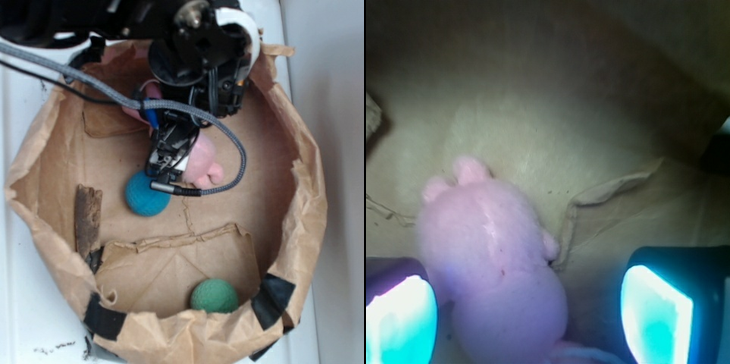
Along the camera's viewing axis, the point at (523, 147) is 11.4 centimetres out.
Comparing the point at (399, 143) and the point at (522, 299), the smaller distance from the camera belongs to the point at (522, 299).
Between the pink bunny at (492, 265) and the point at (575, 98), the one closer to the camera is the pink bunny at (492, 265).
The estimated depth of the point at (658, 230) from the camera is 10.5 centimetres.
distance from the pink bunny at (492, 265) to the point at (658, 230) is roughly 6.9 centimetres
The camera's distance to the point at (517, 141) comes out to 11.4 centimetres.
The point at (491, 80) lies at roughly 11.6 centimetres from the camera.
